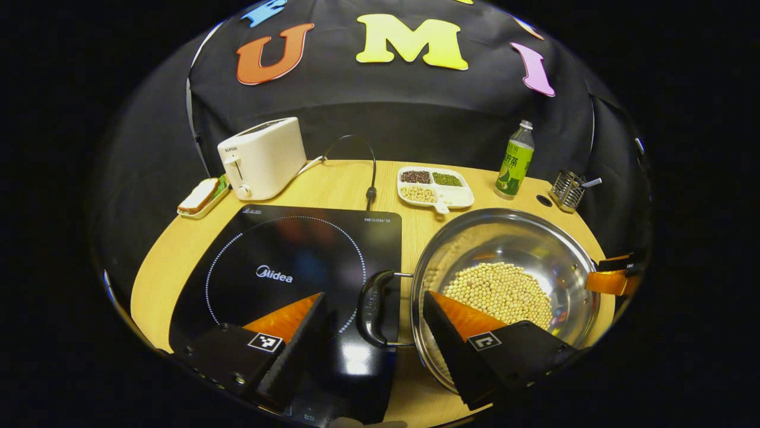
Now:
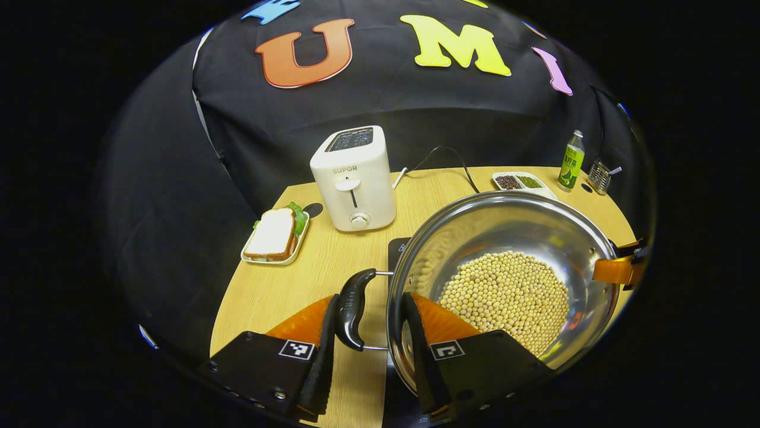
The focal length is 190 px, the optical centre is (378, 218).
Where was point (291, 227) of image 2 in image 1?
[211, 192]
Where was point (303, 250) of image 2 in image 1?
[214, 209]
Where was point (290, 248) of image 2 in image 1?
[203, 206]
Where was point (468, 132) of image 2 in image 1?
[401, 127]
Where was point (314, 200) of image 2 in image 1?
hidden
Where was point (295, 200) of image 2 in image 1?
hidden
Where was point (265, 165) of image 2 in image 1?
hidden
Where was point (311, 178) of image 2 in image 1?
hidden
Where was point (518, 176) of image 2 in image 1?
[437, 173]
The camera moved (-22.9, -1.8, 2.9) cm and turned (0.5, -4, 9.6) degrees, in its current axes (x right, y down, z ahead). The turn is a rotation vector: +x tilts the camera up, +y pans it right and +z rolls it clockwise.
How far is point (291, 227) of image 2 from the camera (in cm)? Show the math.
In image 1: (211, 192)
Lens distortion: too large to triangulate
Depth by eye ≈ 31.1 cm
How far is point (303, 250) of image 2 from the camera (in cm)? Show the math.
In image 1: (214, 209)
Lens distortion: too large to triangulate
Depth by eye ≈ 31.4 cm
